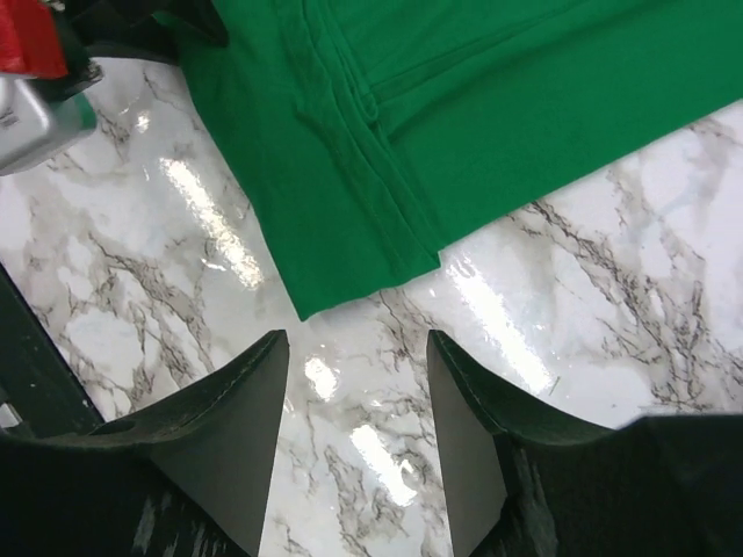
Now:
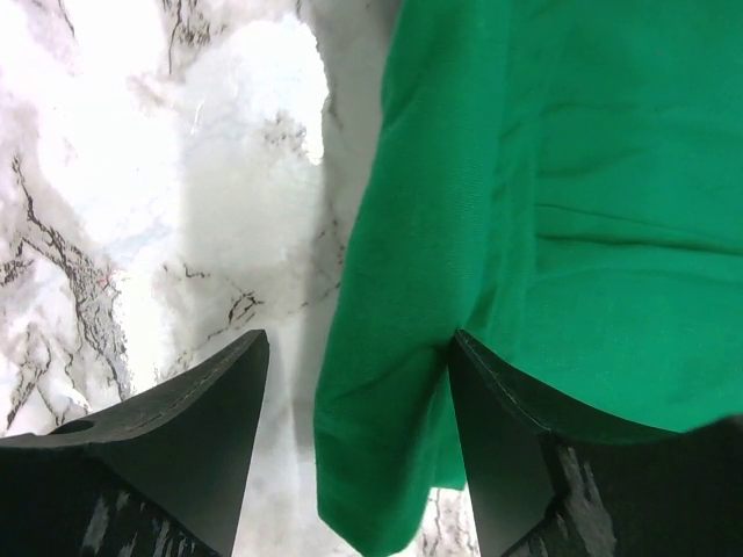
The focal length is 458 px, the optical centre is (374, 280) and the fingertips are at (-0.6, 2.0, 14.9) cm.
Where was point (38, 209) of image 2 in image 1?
[107, 249]
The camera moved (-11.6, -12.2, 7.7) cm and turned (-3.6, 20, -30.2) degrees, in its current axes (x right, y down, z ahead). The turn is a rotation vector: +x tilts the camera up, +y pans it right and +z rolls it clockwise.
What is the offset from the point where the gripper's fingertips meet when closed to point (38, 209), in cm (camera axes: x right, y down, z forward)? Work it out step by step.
In image 1: (107, 249)
Lens distortion: small
With the camera's turn undone = (107, 249) rotated by (3.6, -20, 30.2) degrees = (-87, -21)
Disparity in y = -21 - 209 = -230 px
Pixels from centre = -21 - 280 = -301 px
Depth = (focal length * move down - pixels from centre * move ahead) / disparity = (458 * (-12.2) - (-301) * 7.7) / (-230) = (-5587.6 - (-2317.7)) / (-230) = -3269.9 / (-230) = 14.2 cm
Right of the camera: about -10.6 cm
Down from the camera: about -2.3 cm
From the fingertips = (right, down, depth) - fingertips = (-10.6, -2.3, 14.2) - (-0.6, 2.0, 14.9) = (-10.0, -4.3, -0.7) cm
Would the fingertips close on that exact spot? no
